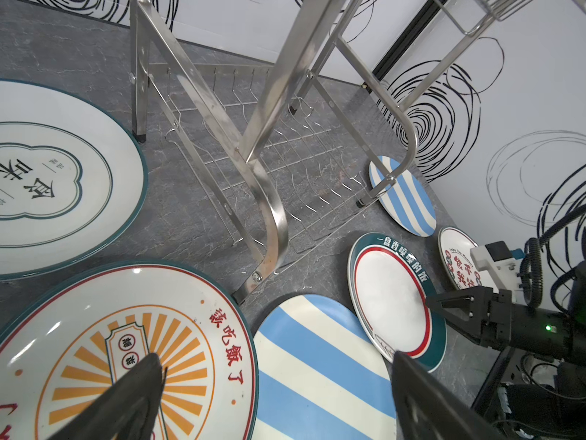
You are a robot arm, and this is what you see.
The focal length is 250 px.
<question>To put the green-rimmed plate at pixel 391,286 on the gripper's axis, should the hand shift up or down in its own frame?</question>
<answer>Down.</answer>
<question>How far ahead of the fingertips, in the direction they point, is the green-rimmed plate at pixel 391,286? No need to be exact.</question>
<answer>26 cm.</answer>
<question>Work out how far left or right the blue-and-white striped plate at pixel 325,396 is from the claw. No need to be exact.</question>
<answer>6 cm right.</answer>
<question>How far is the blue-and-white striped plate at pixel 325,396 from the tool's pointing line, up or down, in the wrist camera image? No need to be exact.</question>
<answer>20 cm down.</answer>
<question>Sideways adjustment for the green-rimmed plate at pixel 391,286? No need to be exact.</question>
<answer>19 cm right.</answer>
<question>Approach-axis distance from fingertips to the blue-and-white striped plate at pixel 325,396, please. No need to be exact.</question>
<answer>11 cm.</answer>
